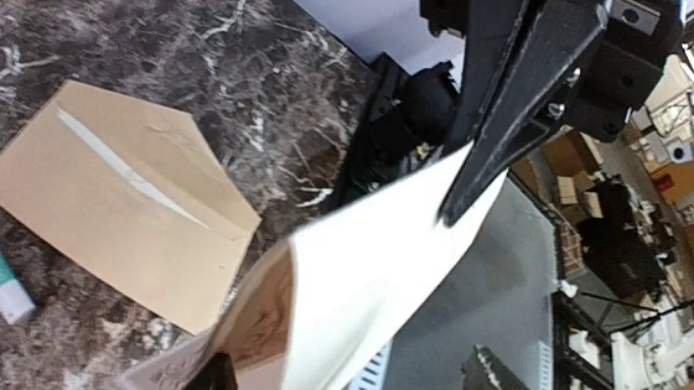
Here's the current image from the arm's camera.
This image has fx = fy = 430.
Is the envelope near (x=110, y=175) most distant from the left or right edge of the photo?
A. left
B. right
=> B.
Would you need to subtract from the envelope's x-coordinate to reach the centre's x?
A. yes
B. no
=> B.
